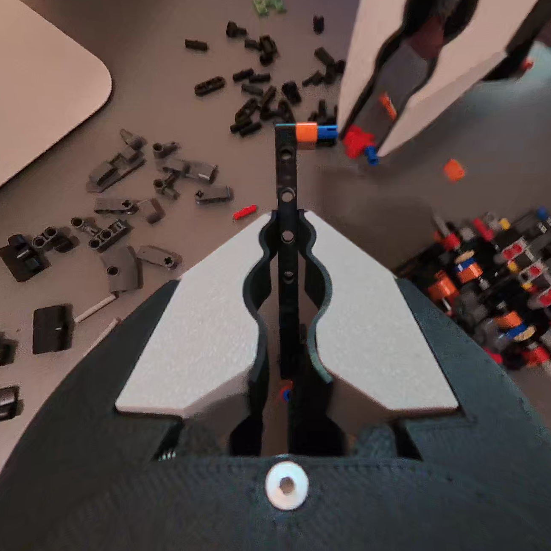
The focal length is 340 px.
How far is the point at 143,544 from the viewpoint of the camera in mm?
47

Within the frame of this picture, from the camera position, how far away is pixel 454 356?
73 millimetres

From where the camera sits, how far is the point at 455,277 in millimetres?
218

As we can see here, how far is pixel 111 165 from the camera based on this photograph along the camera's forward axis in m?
0.217

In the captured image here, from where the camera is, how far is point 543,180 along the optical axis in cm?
25.6

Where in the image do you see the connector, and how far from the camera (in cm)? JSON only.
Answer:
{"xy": [357, 142], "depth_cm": 15.5}

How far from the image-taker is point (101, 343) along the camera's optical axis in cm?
7.9

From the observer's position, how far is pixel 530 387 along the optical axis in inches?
8.60

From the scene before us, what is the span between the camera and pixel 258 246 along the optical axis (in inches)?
4.28

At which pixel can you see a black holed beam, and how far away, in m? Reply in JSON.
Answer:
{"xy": [285, 168], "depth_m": 0.128}

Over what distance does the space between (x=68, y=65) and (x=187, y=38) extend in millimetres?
86

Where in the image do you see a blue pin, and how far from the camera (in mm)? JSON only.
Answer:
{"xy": [326, 132], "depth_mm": 127}

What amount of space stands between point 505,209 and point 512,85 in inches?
4.87

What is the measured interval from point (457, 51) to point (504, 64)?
1.89 inches

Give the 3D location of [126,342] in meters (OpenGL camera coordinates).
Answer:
(-0.033, -0.014, -0.079)

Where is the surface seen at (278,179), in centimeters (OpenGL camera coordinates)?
(0.1, 3.8, -12.8)
